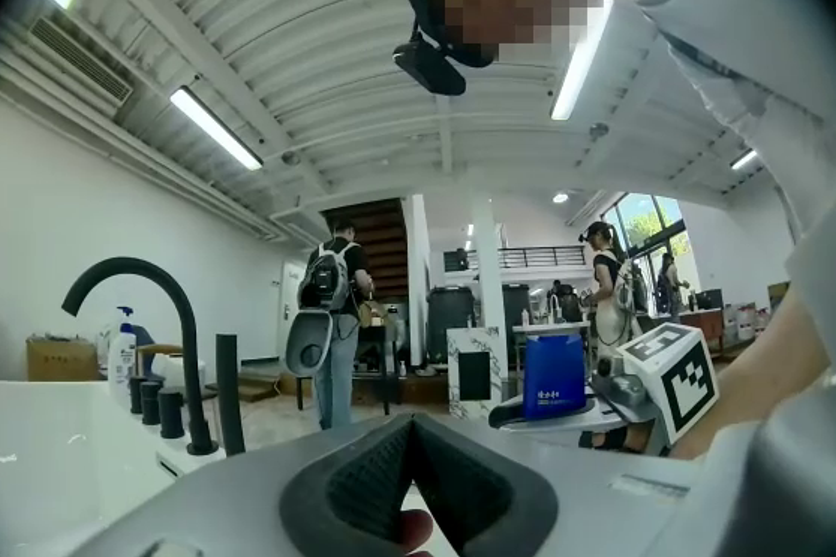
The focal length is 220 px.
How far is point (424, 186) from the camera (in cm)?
267.0
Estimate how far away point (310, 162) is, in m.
2.364
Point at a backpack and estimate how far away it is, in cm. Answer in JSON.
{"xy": [327, 283], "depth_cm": 143.6}
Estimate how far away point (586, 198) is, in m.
5.911
